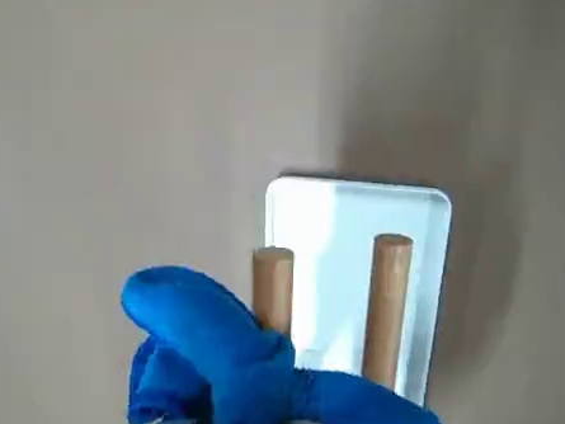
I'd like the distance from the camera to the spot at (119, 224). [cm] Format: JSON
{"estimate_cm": 33.2}
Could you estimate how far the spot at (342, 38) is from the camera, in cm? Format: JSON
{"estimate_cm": 26.8}
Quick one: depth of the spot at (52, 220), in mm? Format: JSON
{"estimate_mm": 346}
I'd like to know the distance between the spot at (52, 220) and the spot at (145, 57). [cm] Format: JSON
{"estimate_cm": 13.5}
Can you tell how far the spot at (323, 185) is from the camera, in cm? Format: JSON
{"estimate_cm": 28.7}
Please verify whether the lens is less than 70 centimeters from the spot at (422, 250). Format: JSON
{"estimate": true}
